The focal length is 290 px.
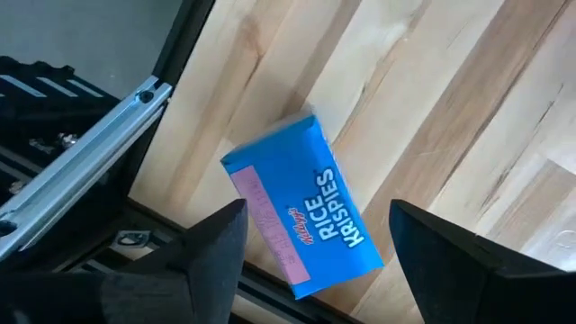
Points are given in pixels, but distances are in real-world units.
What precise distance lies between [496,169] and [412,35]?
125 millimetres

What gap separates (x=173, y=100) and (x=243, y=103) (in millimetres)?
58

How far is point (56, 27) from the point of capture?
0.234m

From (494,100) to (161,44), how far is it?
0.856ft

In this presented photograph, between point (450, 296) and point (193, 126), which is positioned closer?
point (450, 296)

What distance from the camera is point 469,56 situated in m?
0.214

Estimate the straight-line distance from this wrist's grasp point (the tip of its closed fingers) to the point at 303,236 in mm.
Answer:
15

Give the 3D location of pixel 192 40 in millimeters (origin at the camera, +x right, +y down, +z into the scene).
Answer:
(-78, -95, 225)

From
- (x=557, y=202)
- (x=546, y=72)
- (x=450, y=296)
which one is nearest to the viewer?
(x=450, y=296)

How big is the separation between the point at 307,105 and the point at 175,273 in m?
0.189

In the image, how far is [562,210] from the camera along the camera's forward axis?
0.234 m

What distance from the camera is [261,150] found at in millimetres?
111

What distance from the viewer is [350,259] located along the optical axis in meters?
0.119

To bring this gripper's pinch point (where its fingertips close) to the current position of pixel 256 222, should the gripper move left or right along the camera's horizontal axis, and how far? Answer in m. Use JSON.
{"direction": "left", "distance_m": 0.025}

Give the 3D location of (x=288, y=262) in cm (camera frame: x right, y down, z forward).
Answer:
(-0.2, 4.2, 12.1)

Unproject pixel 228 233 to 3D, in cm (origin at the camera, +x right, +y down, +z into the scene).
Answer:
(-1.7, 1.9, 7.8)

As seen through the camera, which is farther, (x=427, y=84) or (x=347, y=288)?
(x=347, y=288)

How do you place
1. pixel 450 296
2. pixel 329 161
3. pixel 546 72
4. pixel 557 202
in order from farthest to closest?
pixel 557 202 > pixel 546 72 > pixel 329 161 > pixel 450 296

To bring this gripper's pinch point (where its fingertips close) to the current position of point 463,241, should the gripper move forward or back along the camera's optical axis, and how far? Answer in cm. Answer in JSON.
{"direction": "back", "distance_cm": 3.8}

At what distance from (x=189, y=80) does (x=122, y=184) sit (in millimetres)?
111

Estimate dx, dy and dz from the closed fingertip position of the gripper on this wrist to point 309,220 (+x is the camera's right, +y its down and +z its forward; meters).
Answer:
(-0.004, 0.004, 0.007)

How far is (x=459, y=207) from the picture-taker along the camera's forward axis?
0.239 meters

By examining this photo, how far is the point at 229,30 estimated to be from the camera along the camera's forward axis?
0.221m

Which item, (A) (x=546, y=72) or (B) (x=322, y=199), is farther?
(A) (x=546, y=72)

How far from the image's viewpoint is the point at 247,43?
0.223 meters

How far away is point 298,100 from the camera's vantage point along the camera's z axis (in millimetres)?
229

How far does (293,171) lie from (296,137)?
0.013 m
